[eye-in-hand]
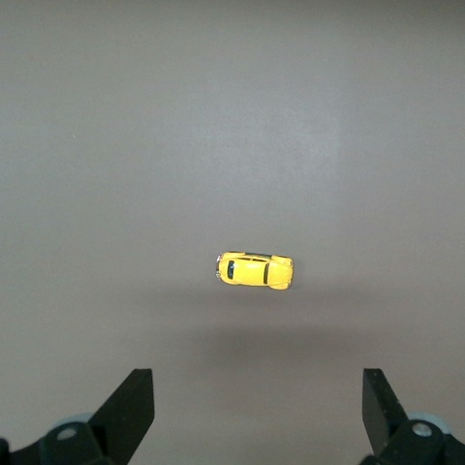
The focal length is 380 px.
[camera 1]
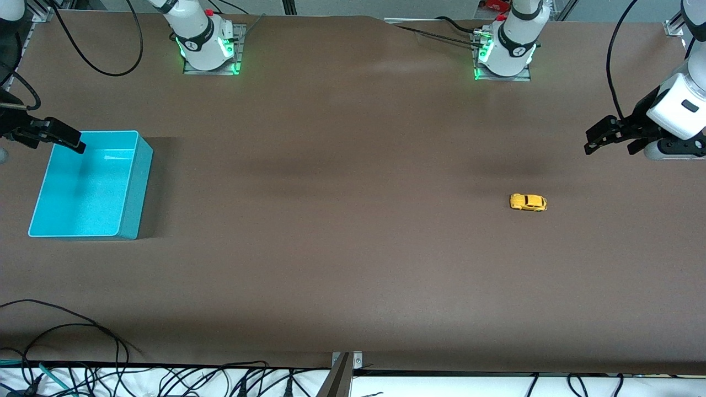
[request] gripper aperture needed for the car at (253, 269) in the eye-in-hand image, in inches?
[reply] 2 inches.
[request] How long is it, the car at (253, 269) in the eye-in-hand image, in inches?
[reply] 4 inches.
